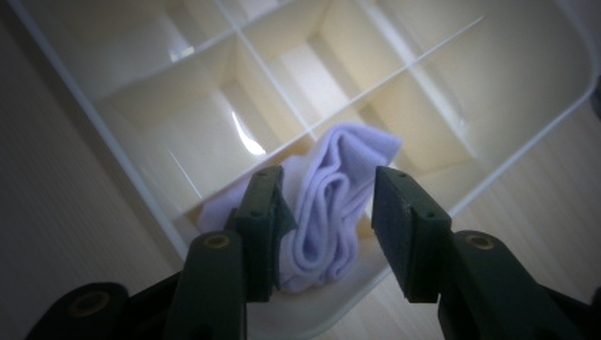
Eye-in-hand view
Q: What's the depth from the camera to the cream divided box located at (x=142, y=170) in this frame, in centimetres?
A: 16.5 cm
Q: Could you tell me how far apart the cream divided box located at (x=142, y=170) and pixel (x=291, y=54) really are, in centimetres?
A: 11.1 cm
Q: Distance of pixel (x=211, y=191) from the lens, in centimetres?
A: 17.0 cm
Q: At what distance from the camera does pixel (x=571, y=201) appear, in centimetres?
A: 21.7 cm
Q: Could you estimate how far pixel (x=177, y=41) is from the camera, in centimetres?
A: 18.0 cm
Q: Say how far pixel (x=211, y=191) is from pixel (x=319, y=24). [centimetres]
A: 11.8 cm
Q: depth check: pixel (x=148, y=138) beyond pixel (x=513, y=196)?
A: no
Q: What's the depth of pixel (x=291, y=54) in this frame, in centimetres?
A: 19.2 cm
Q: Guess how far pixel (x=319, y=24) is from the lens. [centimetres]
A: 18.6 cm
